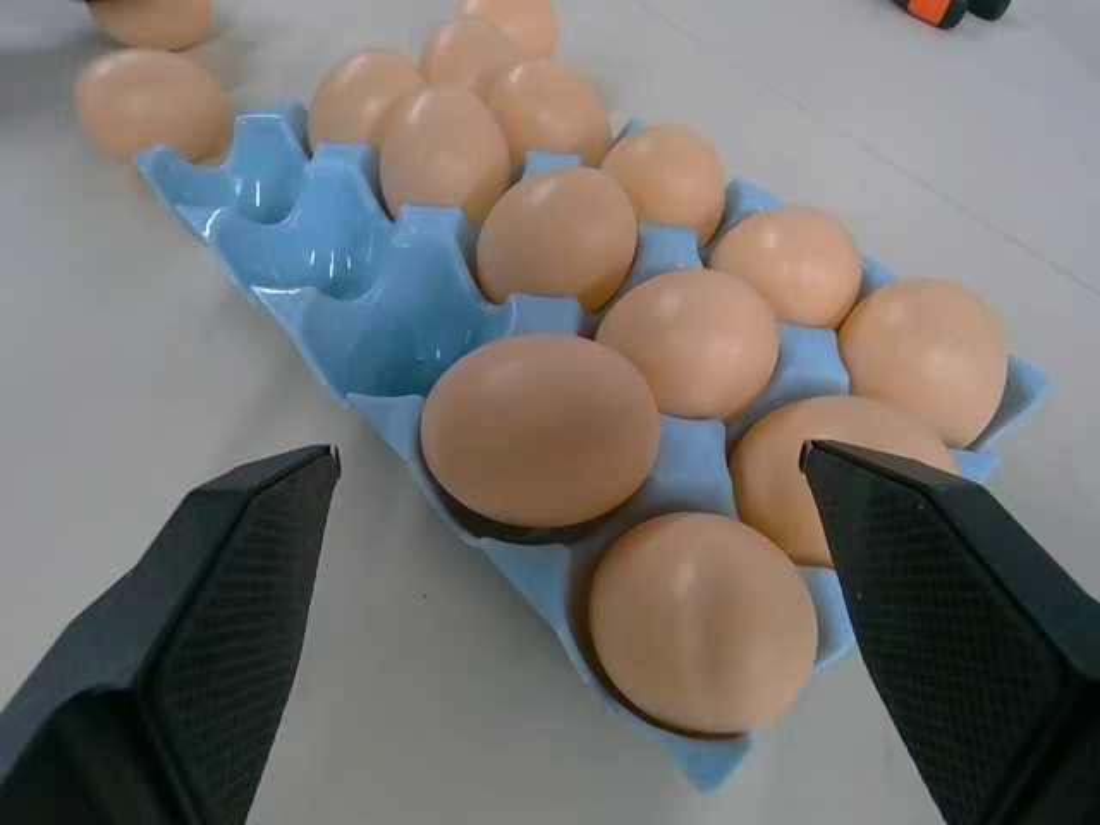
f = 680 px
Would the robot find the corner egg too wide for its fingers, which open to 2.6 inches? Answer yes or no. No.
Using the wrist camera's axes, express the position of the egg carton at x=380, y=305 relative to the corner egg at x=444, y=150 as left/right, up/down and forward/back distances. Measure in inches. left by 0.6; down by 1.8; back by 0.4
